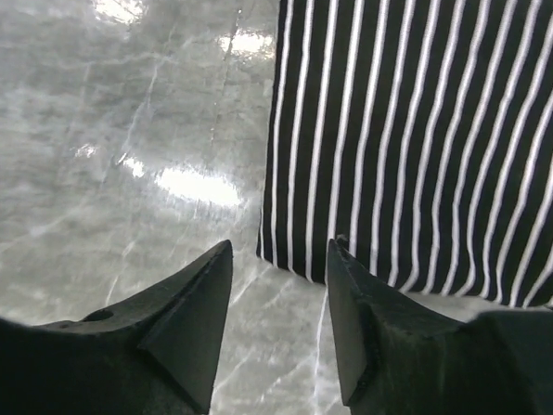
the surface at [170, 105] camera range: 18 cm.
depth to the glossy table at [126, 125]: 19 cm.
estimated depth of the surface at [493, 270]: 19 cm.
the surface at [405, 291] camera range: 19 cm.
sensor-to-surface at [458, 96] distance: 17 cm.
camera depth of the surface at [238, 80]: 18 cm.
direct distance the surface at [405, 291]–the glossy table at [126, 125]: 17 cm.
